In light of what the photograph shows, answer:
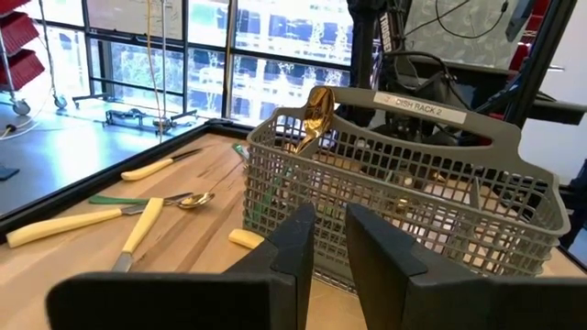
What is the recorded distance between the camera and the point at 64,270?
1.030 ft

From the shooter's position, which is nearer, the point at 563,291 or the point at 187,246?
the point at 563,291

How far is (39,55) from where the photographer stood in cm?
322.5

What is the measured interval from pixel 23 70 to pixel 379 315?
4.174 meters

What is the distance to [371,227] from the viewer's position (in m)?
0.081

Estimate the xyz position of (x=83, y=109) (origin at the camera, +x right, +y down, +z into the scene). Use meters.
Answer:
(-2.501, -0.688, 3.461)

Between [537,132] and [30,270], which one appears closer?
[30,270]

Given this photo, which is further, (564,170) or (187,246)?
(564,170)

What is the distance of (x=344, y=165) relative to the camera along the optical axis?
15.67 inches

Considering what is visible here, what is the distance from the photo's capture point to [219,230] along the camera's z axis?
40.7 centimetres

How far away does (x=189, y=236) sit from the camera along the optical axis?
38.9 cm

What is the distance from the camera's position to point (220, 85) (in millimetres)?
3453

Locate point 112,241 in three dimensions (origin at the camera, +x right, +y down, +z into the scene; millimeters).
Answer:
(-228, 91, 364)

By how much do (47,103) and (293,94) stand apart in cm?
282.0

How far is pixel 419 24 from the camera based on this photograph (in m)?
1.082

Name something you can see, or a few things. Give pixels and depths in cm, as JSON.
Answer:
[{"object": "gold spoon", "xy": [315, 115], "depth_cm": 37.3}]

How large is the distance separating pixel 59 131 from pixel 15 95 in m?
0.749

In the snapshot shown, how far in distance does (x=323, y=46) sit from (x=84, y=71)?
2825 mm
